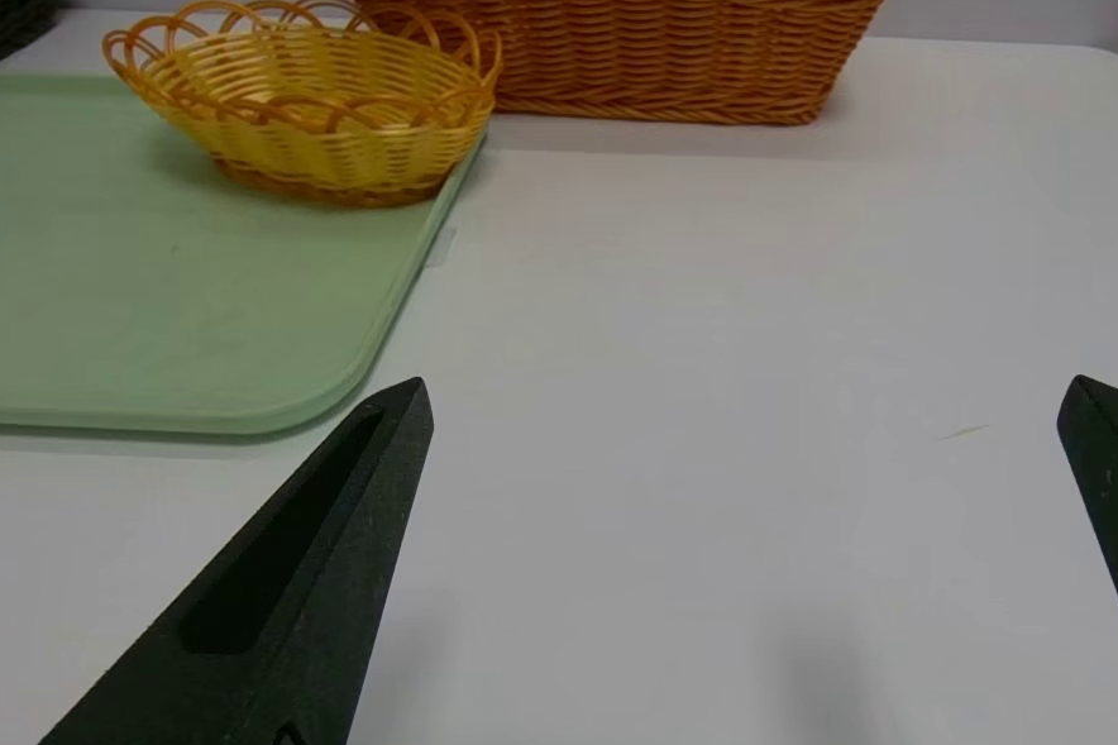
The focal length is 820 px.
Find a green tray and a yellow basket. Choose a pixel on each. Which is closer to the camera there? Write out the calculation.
Green tray: pixel (111, 292), depth ~ 31.1 cm
Yellow basket: pixel (286, 81), depth ~ 40.8 cm
Compare the depths: 31.1 < 40.8
Closer to the camera: green tray
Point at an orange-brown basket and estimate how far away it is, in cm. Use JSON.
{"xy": [650, 49], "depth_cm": 41.0}
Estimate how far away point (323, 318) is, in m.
0.303
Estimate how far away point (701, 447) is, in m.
0.260
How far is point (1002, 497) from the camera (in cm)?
24.7
